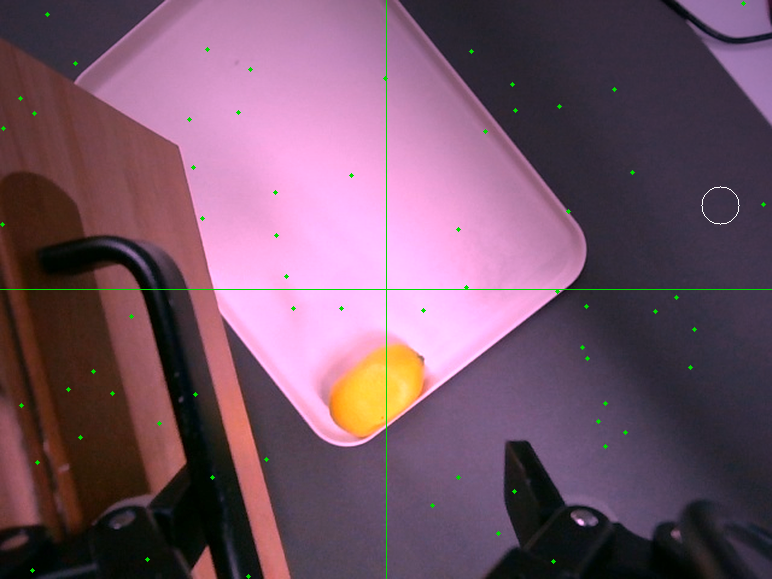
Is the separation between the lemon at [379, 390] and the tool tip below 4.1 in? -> Nope
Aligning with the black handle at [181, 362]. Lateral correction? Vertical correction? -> 1.6 in left; 1.6 in up
